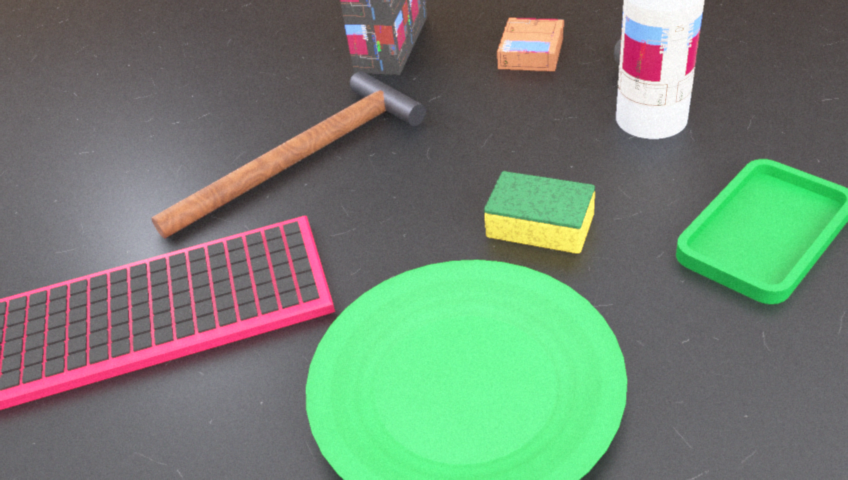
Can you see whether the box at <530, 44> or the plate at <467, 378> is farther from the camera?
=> box
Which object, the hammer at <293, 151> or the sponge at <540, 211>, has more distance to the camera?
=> hammer
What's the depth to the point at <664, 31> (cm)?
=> 79.4
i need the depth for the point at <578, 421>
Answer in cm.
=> 62.1
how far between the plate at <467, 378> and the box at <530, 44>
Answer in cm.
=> 49.1
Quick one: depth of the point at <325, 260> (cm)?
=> 79.7
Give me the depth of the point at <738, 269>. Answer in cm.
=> 72.8
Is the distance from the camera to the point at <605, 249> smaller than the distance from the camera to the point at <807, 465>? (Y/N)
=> N
